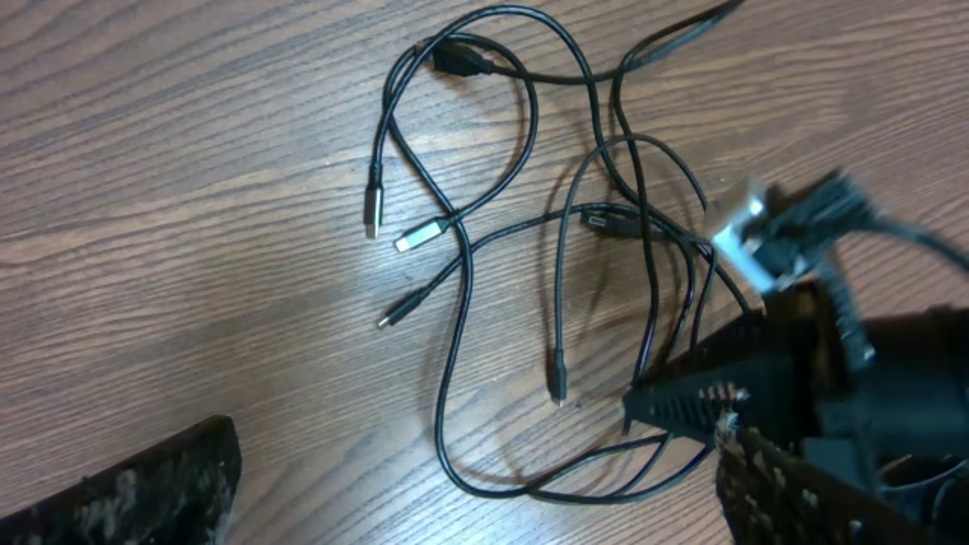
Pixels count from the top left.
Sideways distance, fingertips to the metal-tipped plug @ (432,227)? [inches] 1.3 inches to the left
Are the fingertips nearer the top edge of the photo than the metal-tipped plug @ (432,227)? no
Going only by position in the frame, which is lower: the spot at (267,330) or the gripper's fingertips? the gripper's fingertips
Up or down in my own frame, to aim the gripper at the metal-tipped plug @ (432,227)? down
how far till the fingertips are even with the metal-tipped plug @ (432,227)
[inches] 8.3 inches
